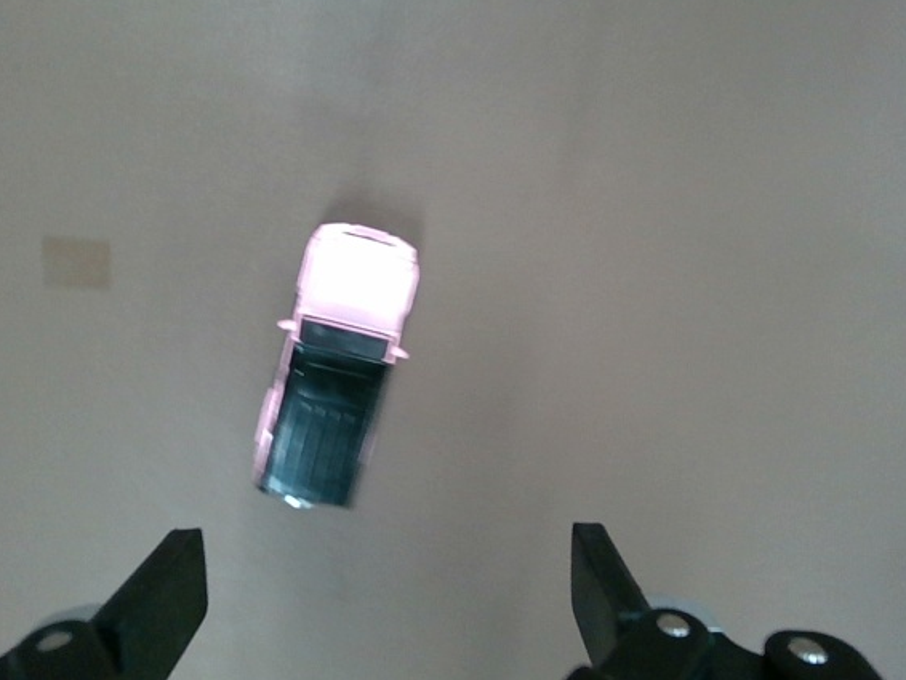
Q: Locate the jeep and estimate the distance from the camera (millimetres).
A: [335, 372], 269 millimetres
